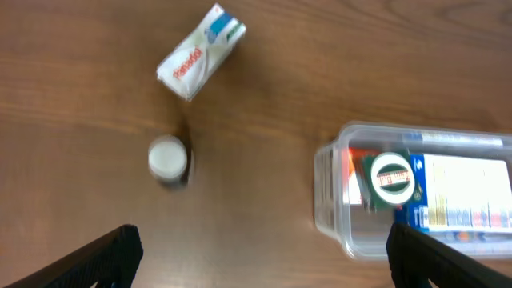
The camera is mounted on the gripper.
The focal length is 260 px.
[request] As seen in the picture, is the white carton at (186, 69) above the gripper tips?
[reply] Yes.
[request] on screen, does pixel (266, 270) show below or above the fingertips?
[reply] Pixel (266, 270) appears below the fingertips in the photo.
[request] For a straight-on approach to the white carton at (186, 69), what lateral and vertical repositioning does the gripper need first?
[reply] 0.088 metres to the left and 0.015 metres up, roughly.
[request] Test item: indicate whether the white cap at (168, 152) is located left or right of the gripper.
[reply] Should be left.
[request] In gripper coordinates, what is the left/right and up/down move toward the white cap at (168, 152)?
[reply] The sideways and vertical offset from the gripper's axis to the white cap at (168, 152) is 0.074 metres to the left and 0.030 metres down.
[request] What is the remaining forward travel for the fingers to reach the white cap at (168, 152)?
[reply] Roughly 0.122 metres.
